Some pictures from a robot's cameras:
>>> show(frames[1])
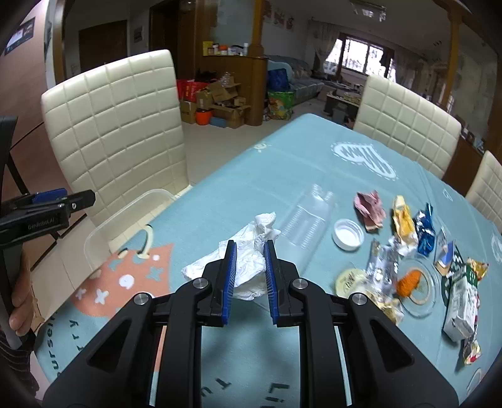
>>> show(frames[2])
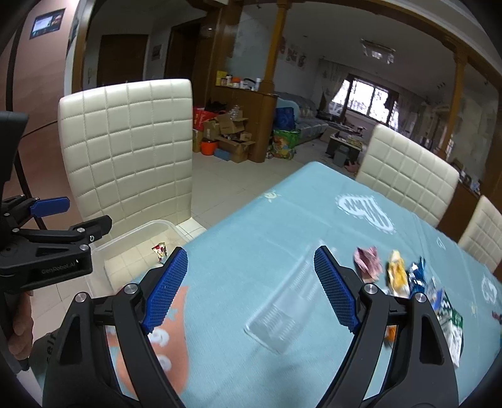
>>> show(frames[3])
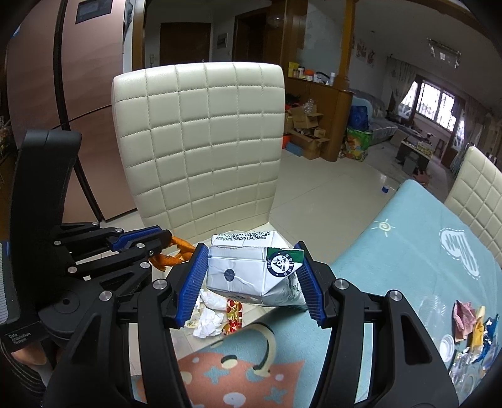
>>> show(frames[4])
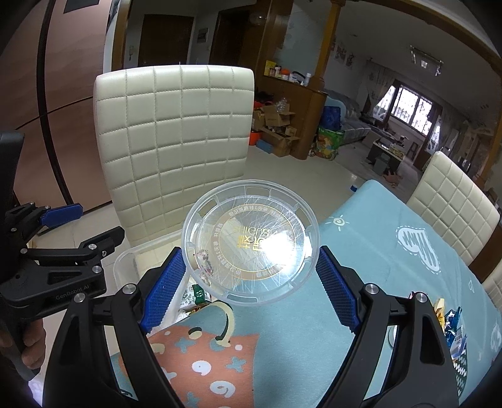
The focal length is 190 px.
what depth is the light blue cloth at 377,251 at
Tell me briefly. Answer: 10.8 inches or so.
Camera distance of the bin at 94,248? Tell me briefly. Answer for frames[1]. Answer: 13.2 inches or so.
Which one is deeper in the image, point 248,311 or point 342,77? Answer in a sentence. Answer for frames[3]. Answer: It would be point 342,77.
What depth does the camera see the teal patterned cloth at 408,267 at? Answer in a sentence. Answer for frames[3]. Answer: It's roughly 7.6 inches from the lens.
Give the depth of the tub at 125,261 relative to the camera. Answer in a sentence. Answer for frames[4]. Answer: I'd say 13.2 inches.
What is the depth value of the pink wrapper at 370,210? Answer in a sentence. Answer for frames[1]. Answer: I'd say 9.0 inches.
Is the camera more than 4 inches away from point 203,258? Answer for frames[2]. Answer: Yes.
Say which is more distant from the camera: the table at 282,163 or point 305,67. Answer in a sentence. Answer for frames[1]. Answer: That's point 305,67.
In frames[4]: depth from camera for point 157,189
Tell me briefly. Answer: Looks like 17.1 inches.
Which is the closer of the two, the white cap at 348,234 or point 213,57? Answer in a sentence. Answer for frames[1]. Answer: That would be the white cap at 348,234.
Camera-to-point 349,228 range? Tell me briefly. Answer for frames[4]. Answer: Looks like 12.3 inches.
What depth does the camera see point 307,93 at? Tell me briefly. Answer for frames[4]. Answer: Depth: 71.1 inches.
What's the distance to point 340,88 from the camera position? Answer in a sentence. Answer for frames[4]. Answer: That's 140.0 inches.
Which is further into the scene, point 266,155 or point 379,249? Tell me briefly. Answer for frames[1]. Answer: Point 266,155.
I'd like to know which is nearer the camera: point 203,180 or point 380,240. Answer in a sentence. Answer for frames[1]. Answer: I'd say point 380,240.
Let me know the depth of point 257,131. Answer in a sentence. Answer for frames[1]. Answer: It's roughly 83.8 inches from the lens.
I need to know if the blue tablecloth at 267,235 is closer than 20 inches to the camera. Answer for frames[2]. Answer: Yes.
